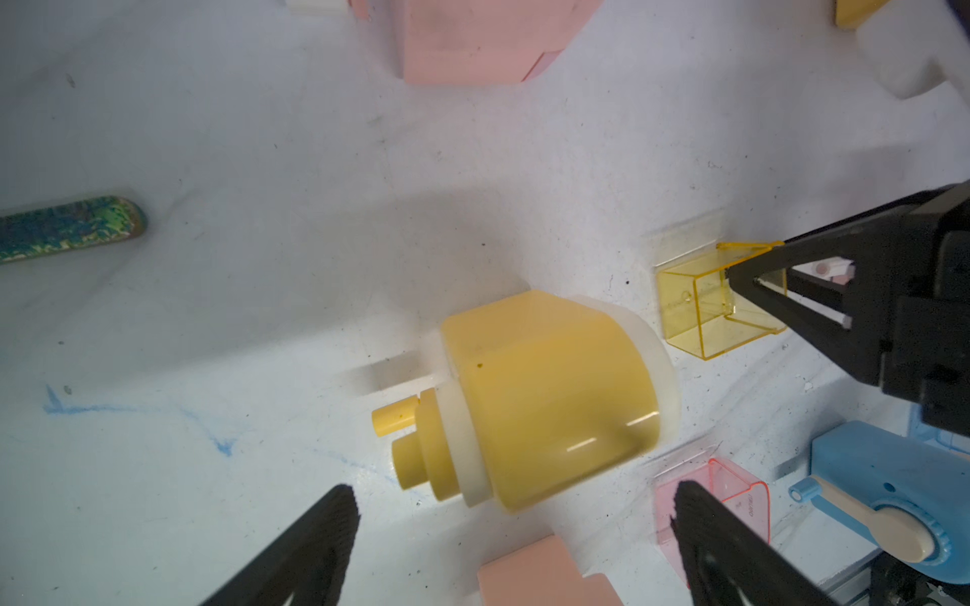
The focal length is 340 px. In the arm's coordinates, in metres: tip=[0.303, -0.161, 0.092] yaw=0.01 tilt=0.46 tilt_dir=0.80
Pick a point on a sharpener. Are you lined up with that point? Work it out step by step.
Sharpener: pixel (551, 404)
Spot straight below the gripper: (496, 495)
Offset right in the image ≈ 0.013 m
Offset up in the image ≈ 0.026 m
Image right, in the arm's axes = (cos(yaw), sin(yaw)) = (cos(0.01), sin(0.01)) = (1.000, 0.010)
Image up, in the arm's axes = (-sin(yaw), cos(yaw)) = (-0.010, 1.000)
Move = offset right × image right + offset up × image up = 0.013 × (1.000, 0.010) + 0.026 × (-0.010, 1.000) = (0.013, 0.026) m
Goal = tip + move = (0.303, -0.161) + (0.013, 0.026) = (0.316, -0.135) m
Length of the move = √(0.013² + 0.026²) = 0.029 m
Lined up (within 0.02 m)? 0.029 ≥ 0.02, so no
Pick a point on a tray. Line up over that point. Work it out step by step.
Tray: pixel (704, 309)
Spot straight below the gripper: (496, 495)
Offset right in the image ≈ 0.152 m
Offset up in the image ≈ 0.029 m
Image right, in the arm's axes = (cos(yaw), sin(yaw)) = (cos(0.01), sin(0.01)) = (1.000, 0.010)
Image up, in the arm's axes = (-sin(yaw), cos(yaw)) = (-0.010, 1.000)
Move = offset right × image right + offset up × image up = 0.152 × (1.000, 0.010) + 0.029 × (-0.010, 1.000) = (0.152, 0.031) m
Goal = tip + move = (0.303, -0.161) + (0.152, 0.031) = (0.455, -0.130) m
Length of the move = √(0.152² + 0.031²) = 0.155 m
Lined up before the move (within 0.02 m)? 0.155 ≥ 0.02, so no
